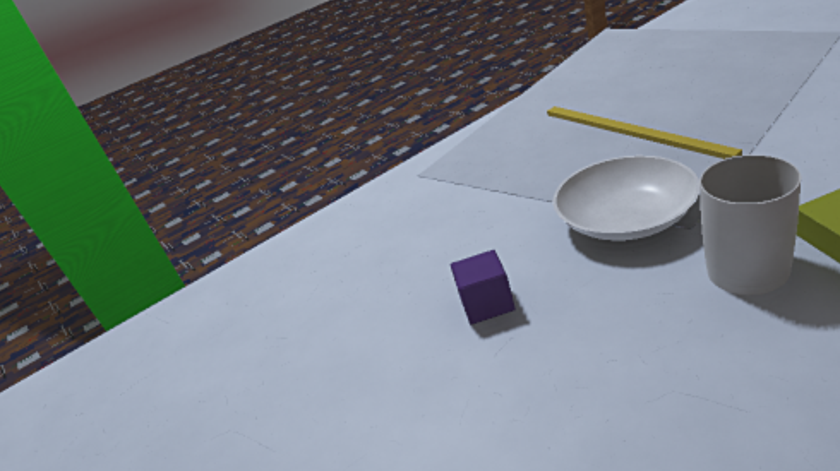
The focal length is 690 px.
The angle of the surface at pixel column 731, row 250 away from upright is 2°.
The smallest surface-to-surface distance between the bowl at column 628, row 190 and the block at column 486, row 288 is 6.8 centimetres.
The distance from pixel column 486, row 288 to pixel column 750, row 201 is 20.8 centimetres.
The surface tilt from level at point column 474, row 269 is 0°.
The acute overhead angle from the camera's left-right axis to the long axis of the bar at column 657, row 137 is 53°.
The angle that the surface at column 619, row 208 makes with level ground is 0°.
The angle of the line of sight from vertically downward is 59°.
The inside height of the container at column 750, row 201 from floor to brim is 7.5 centimetres.
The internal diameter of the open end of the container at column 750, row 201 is 6.2 centimetres.
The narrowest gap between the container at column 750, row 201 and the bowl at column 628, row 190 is 2.9 centimetres.
